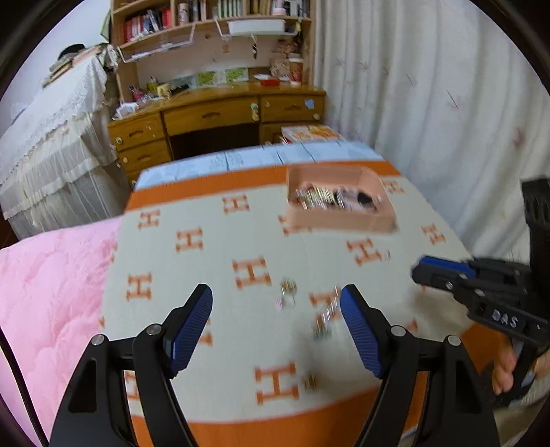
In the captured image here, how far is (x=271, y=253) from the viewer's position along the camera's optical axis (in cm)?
30.6

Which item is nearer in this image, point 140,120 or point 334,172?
point 334,172

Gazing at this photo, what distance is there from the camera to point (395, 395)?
42 mm

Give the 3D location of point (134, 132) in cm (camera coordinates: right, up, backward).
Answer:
(-73.2, 52.6, -84.0)

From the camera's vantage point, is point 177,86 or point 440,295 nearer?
point 440,295

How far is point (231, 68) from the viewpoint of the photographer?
111.6cm

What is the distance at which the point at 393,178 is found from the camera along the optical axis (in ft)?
1.463

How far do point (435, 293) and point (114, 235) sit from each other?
763 millimetres

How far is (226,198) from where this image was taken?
0.391 m

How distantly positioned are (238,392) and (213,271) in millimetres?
167

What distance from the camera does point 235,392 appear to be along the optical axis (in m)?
0.180

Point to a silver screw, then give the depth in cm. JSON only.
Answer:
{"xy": [153, 329], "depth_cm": 7.3}

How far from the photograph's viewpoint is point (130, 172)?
3.269 feet

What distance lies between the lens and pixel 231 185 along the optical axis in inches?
16.49

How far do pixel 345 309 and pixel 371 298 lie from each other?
0.177 m

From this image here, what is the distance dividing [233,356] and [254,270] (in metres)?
0.119

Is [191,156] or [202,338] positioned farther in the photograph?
[191,156]

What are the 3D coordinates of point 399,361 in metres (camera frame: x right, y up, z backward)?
(0.045, -0.046, -0.055)
